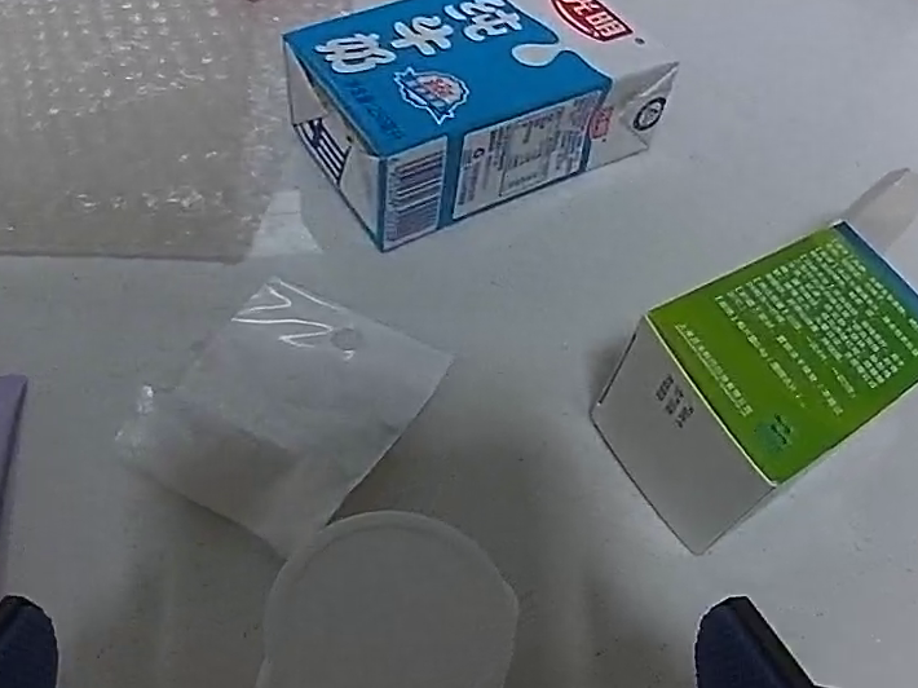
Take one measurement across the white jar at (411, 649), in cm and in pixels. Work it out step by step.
True span ≈ 3.6 cm
Opposite edges: (267, 608), (504, 677)
Apparent span = √((504 − 267)² + (677 − 608)²) = 247 px
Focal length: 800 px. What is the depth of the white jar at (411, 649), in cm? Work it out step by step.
Distance from the camera = focal length × true span ÷ apparent span = 800 × 3.6 ÷ 247 = 11.7 cm
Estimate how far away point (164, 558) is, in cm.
18.5
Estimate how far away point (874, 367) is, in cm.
15.6
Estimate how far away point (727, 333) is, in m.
0.161
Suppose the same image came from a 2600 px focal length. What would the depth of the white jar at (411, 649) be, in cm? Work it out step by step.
Distance from the camera = focal length × true span ÷ apparent span = 2600 × 3.6 ÷ 247 = 37.9 cm
